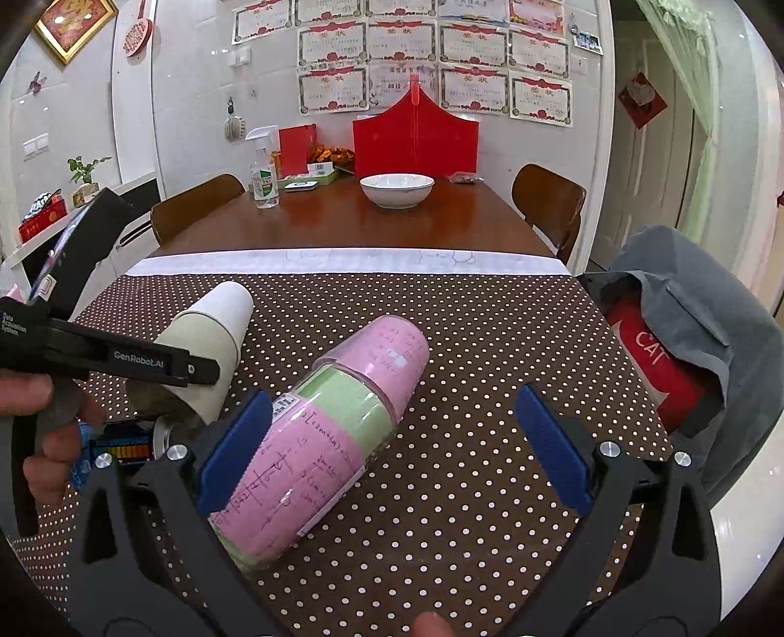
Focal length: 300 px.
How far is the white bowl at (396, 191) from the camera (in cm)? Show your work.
Actual span ≈ 14.5 cm
Edges: (363, 191), (430, 191)
Apparent span = 430 - 363 = 67 px
Depth = focal length * actual span / apparent span = 300 * 14.5 / 67 = 64.9 cm
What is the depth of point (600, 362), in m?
0.248
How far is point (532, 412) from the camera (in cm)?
9.5
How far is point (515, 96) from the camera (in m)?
0.907
